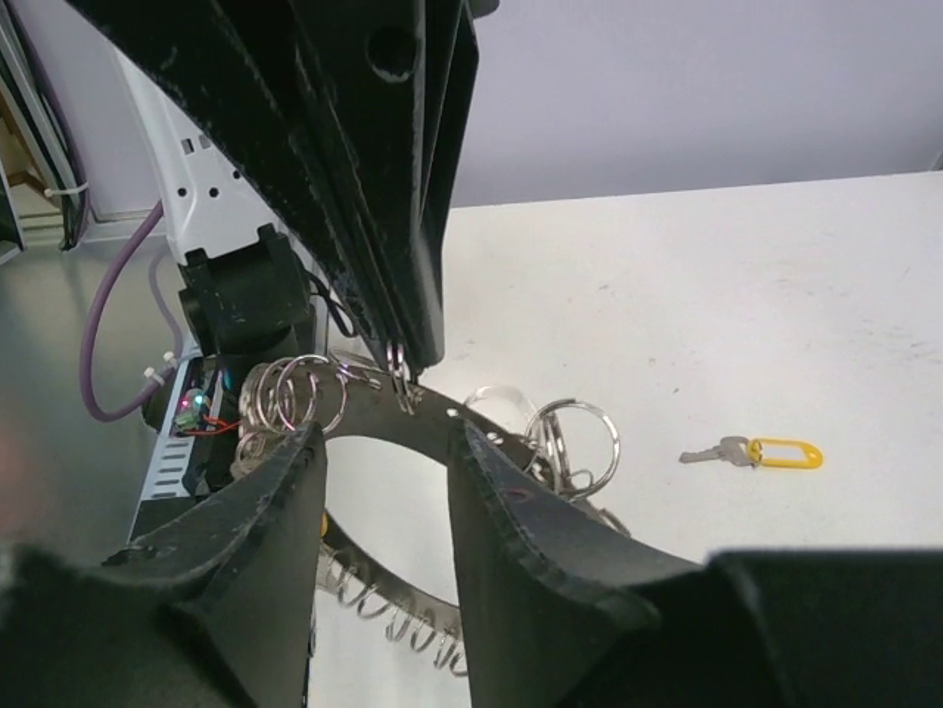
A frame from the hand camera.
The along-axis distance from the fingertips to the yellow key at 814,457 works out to 14 centimetres.
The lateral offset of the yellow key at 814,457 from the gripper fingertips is 29 centimetres to the right.
